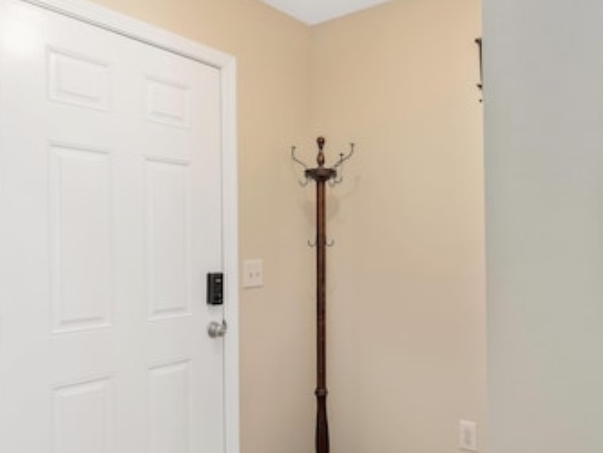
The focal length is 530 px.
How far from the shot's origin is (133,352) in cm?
196

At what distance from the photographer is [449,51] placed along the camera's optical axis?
234 cm

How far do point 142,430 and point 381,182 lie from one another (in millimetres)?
1483

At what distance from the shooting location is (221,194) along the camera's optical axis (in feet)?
7.58

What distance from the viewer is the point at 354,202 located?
261 centimetres

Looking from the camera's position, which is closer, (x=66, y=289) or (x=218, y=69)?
(x=66, y=289)

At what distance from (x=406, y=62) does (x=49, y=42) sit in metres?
1.47

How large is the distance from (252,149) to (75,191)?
858 mm

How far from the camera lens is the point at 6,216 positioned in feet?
5.44

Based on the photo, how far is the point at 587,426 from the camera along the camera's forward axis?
1.05m

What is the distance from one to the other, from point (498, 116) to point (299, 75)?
1692mm

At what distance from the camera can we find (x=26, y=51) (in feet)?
5.69

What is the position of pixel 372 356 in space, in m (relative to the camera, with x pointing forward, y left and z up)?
(2.53, -0.34, -0.63)

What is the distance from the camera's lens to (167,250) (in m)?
2.09

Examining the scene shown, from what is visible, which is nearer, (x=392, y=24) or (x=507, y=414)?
(x=507, y=414)

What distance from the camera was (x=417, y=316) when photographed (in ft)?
7.82

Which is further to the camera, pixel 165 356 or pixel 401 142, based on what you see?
pixel 401 142

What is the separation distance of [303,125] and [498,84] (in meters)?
1.62

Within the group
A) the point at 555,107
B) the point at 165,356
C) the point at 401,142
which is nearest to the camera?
the point at 555,107

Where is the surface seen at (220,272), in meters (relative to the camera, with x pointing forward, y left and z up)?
(2.28, 0.34, -0.20)

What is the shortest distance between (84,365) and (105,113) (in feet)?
2.86

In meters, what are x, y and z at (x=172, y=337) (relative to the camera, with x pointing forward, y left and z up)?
(2.10, 0.50, -0.44)

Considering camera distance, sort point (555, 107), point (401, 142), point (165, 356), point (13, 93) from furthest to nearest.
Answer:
point (401, 142), point (165, 356), point (13, 93), point (555, 107)
